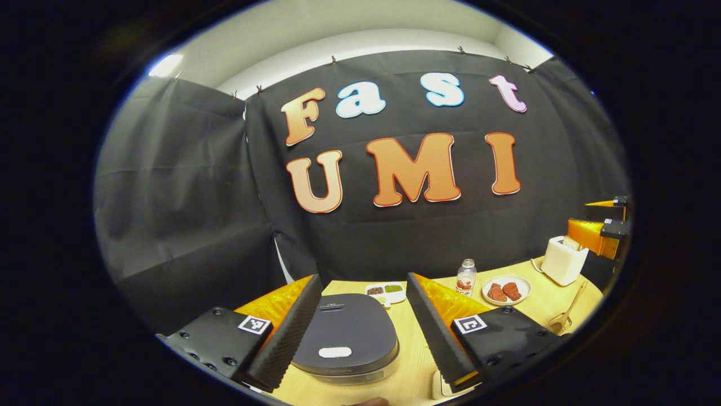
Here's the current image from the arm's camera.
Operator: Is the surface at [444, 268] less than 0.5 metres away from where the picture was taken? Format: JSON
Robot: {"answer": false}
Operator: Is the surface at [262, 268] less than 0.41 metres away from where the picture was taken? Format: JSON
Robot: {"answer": false}
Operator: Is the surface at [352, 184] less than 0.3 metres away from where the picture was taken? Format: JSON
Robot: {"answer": false}
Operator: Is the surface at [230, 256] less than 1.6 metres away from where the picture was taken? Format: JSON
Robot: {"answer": true}
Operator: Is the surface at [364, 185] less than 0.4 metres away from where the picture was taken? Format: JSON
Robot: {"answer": false}
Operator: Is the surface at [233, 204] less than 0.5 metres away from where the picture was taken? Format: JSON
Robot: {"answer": false}
